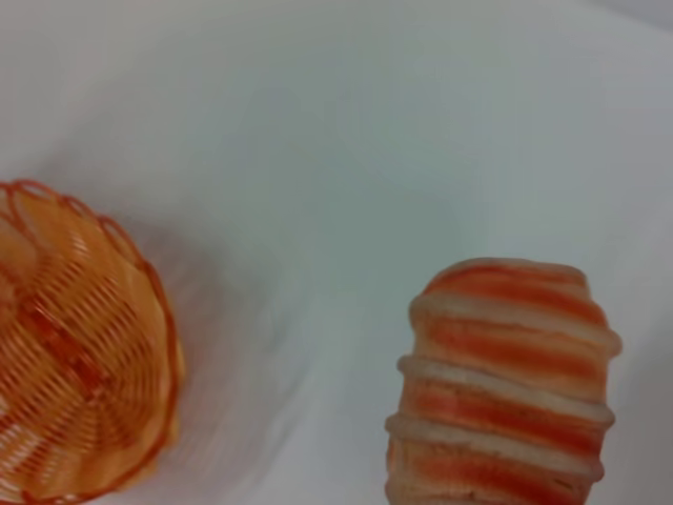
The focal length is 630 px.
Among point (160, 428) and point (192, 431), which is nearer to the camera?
point (160, 428)

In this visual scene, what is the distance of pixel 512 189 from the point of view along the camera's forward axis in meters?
0.329

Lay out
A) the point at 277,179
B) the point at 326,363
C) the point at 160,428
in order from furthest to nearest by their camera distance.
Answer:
the point at 277,179, the point at 326,363, the point at 160,428

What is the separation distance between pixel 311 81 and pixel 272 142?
45 millimetres

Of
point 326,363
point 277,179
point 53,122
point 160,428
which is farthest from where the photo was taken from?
point 53,122

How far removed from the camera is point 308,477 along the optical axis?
0.983 ft

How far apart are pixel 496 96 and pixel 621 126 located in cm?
6.6

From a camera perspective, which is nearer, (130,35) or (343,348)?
(343,348)

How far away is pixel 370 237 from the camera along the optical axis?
337 millimetres

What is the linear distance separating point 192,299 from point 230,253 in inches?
1.27

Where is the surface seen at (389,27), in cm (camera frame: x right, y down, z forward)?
(2.8, -13.5, 38.2)

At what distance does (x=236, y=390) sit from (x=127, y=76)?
21.9 cm

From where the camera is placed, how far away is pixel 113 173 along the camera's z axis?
386 mm

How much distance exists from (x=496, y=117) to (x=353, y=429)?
0.594 ft

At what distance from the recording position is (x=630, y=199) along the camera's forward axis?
31.5 centimetres

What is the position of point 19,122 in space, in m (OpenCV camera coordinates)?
(-0.209, -0.085, 0.414)

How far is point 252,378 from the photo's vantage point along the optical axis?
323mm

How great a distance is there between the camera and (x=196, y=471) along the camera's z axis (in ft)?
1.022

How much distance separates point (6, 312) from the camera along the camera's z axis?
1.140 ft

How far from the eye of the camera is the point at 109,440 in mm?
312

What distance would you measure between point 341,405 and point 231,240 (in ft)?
0.364

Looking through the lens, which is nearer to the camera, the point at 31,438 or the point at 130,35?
the point at 31,438

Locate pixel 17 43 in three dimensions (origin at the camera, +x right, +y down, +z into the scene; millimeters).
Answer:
(-223, -144, 440)
